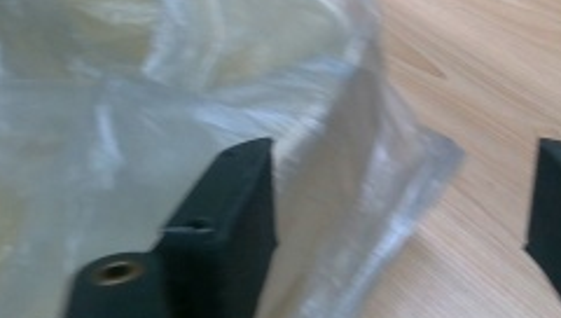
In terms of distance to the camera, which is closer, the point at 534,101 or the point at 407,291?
the point at 407,291

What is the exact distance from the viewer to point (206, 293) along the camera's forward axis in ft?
0.235

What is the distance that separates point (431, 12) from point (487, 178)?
124mm

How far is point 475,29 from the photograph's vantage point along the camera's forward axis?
1.038 feet

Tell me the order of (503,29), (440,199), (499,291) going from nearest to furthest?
(499,291)
(440,199)
(503,29)

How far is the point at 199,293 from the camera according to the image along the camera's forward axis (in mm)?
72

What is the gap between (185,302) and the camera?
7.2cm

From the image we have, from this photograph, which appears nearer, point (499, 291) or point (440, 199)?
point (499, 291)

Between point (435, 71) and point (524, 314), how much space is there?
5.96 inches

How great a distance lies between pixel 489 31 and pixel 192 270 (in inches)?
11.88

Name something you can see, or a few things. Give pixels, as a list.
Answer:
- clear plastic bag [101,97]

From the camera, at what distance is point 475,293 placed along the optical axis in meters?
0.247

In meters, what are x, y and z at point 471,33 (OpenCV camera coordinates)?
(0.125, -0.082, 0.316)

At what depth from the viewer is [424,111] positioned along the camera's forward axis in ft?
0.975

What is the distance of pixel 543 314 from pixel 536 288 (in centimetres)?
1.3

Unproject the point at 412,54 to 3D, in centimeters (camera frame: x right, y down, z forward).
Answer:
(8.5, -6.7, 31.6)

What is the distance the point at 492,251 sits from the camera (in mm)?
255

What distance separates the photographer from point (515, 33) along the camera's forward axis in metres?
0.310
